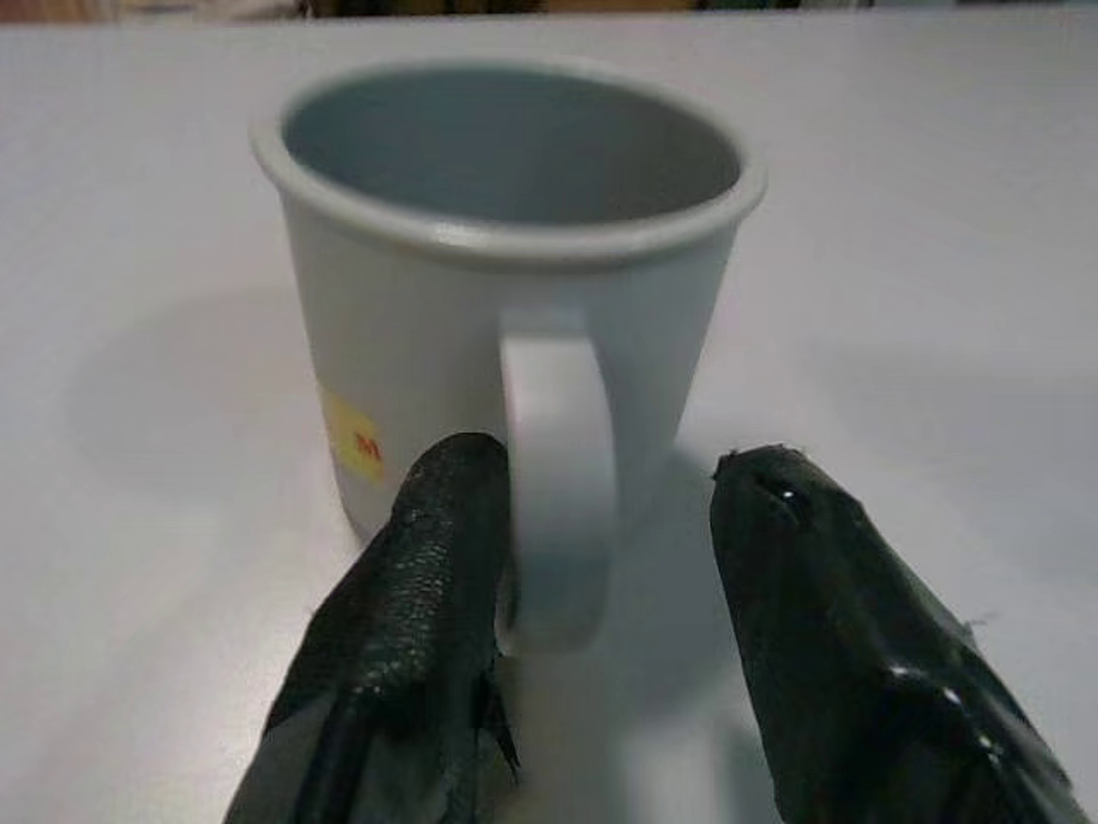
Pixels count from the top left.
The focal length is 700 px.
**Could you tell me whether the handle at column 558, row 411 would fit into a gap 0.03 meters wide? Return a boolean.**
true

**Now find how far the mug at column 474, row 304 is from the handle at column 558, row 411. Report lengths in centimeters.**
2.1 centimeters

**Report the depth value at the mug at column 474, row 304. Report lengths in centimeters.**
9.7 centimeters

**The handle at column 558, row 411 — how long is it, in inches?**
1.9 inches

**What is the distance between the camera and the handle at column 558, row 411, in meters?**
0.088 meters

